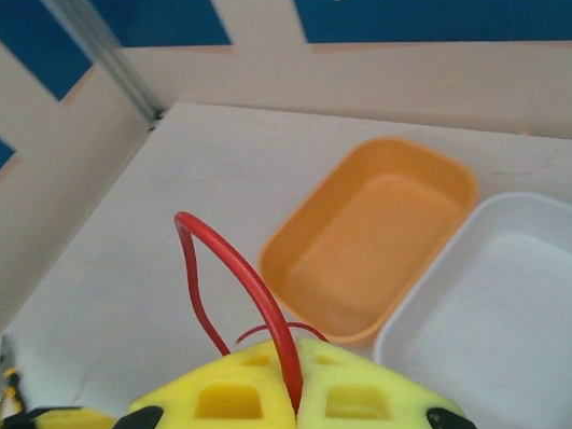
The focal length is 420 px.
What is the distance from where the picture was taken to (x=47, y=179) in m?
0.716

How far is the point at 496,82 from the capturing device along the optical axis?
498 mm

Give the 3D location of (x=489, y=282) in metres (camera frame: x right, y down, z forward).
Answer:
(0.213, 0.071, 0.439)

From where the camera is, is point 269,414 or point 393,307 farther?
point 393,307

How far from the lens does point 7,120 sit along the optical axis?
0.645 metres

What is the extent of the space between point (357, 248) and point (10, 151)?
0.553m

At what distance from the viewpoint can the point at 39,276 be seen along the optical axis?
72.5 cm

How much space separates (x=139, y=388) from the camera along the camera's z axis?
508 millimetres

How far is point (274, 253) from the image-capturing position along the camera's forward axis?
0.493m

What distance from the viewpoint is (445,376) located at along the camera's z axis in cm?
40.6

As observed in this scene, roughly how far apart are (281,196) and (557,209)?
335 millimetres

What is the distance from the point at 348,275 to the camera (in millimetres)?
498

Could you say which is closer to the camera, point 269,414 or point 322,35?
point 269,414

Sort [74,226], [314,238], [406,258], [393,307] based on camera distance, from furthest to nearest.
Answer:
[74,226]
[314,238]
[406,258]
[393,307]

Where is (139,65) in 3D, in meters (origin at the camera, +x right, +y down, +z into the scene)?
(-0.270, -0.276, 0.777)

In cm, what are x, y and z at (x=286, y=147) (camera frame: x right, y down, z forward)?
(0.0, -10.4, 65.7)

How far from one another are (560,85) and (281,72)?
365 millimetres

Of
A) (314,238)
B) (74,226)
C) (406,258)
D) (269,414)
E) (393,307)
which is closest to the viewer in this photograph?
(269,414)

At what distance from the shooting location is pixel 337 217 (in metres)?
0.544

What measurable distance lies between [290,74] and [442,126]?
0.768 feet

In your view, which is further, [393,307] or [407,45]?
[407,45]

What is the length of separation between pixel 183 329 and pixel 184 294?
4.8 cm

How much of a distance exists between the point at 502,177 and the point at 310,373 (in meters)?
0.508
